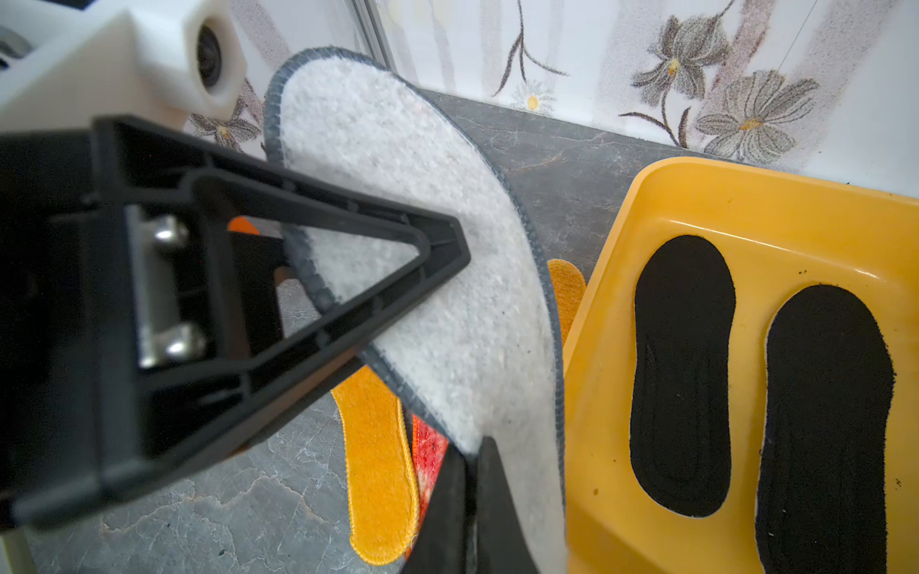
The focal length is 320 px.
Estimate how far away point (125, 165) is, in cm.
6.0
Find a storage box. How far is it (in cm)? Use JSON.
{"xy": [695, 179], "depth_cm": 30.6}
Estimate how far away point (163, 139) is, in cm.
6.3
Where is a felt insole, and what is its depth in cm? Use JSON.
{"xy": [498, 278], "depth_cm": 11.0}
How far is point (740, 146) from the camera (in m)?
0.40
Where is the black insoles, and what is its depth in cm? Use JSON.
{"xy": [681, 372], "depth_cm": 26.2}
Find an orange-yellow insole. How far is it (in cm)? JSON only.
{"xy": [378, 471], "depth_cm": 27.4}
